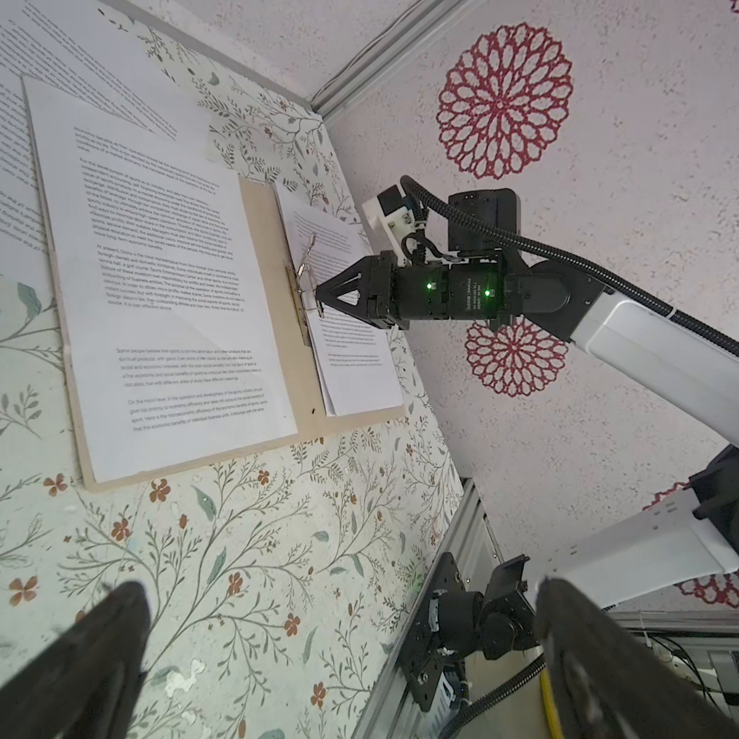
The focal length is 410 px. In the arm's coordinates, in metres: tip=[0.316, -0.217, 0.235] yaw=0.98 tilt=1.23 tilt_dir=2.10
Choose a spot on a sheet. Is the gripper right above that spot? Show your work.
Sheet: pixel (160, 290)
Where the gripper would land: (0, 626)
Error right in the picture ≈ 0.032 m
Error up in the picture ≈ 0.236 m
Picture right, in the arm's axes = (cos(yaw), sin(yaw)) = (cos(0.98), sin(0.98)) = (0.557, 0.830)
Picture up, in the arm's axes = (-sin(yaw), cos(yaw)) = (-0.830, 0.557)
Move = error right * picture right + error up * picture up = 0.032 * (0.557, 0.830) + 0.236 * (-0.830, 0.557) = (-0.178, 0.158) m
New position = tip + move = (0.316, -0.217) + (-0.178, 0.158) = (0.138, -0.059) m
Length of the move = sqrt((-0.178)^2 + 0.158^2) = 0.238 m
Lined up (within 0.02 m)? 0.238 >= 0.02, so no
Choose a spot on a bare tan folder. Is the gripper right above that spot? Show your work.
Bare tan folder: pixel (316, 424)
Where the gripper would land: (0, 626)
Error right in the picture ≈ 0.238 m
Error up in the picture ≈ 0.189 m
Picture right, in the arm's axes = (cos(yaw), sin(yaw)) = (cos(0.98), sin(0.98)) = (0.557, 0.830)
Picture up, in the arm's axes = (-sin(yaw), cos(yaw)) = (-0.830, 0.557)
Move = error right * picture right + error up * picture up = 0.238 * (0.557, 0.830) + 0.189 * (-0.830, 0.557) = (-0.024, 0.303) m
New position = tip + move = (0.316, -0.217) + (-0.024, 0.303) = (0.292, 0.086) m
Length of the move = sqrt((-0.024)^2 + 0.303^2) = 0.304 m
Lined up (within 0.02 m)? 0.304 >= 0.02, so no
